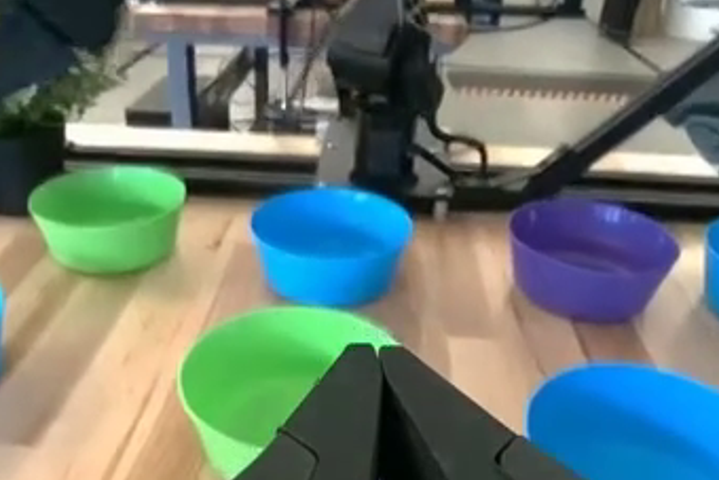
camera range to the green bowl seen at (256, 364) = 16 in
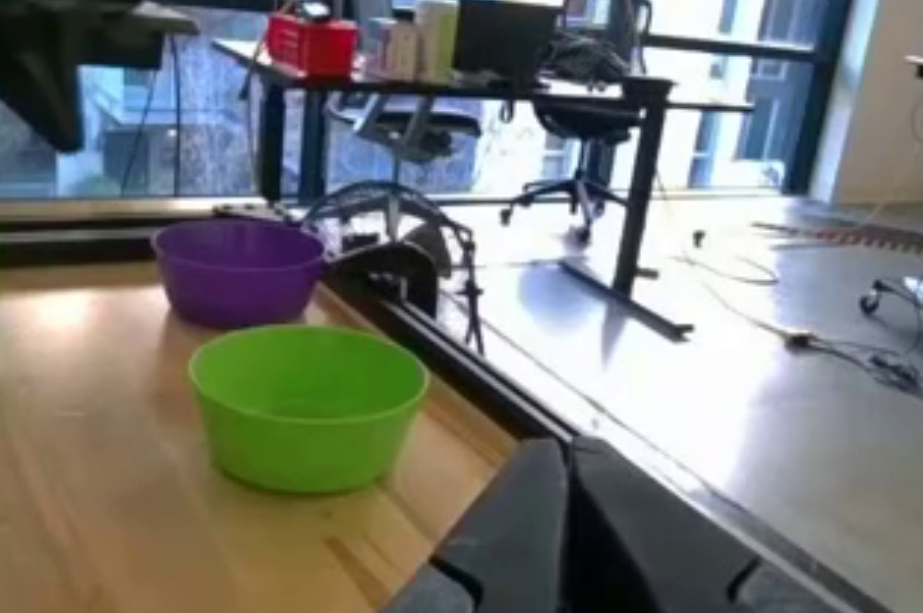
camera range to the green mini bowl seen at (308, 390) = 21 in
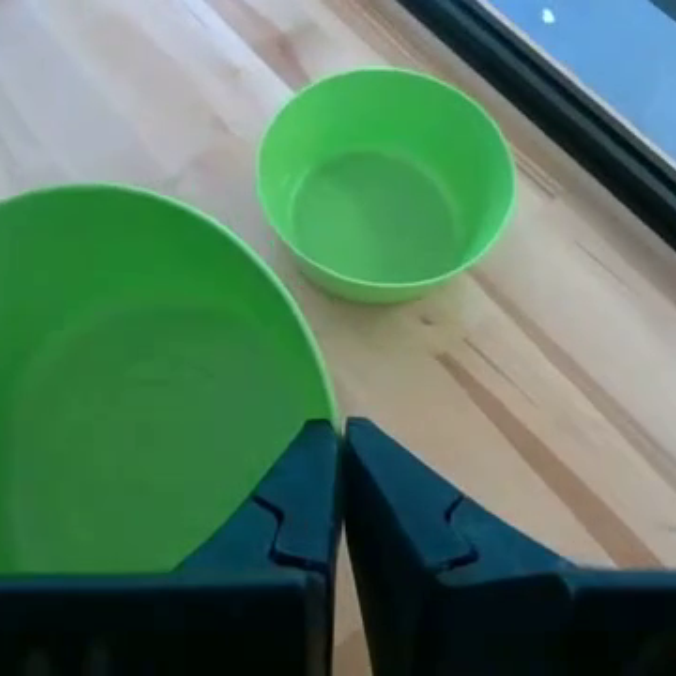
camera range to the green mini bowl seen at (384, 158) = 13 in
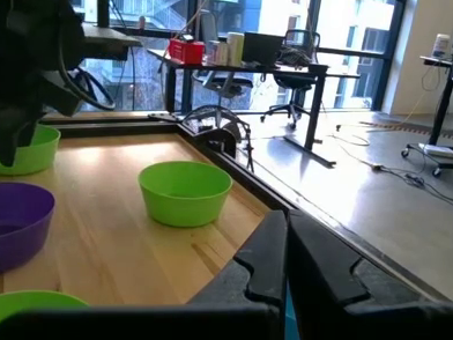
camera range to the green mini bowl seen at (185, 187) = 21 in
